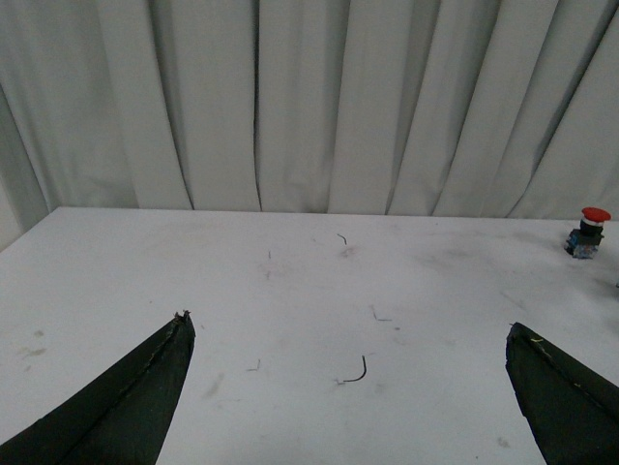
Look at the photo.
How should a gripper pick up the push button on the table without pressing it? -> Grip it by the sides of its body and avoid pushing down on its top.
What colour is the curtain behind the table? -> The curtain is a pale grey.
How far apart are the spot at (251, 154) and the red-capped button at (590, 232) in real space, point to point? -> roughly 542 millimeters
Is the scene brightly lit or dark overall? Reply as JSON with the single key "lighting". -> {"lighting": "bright"}
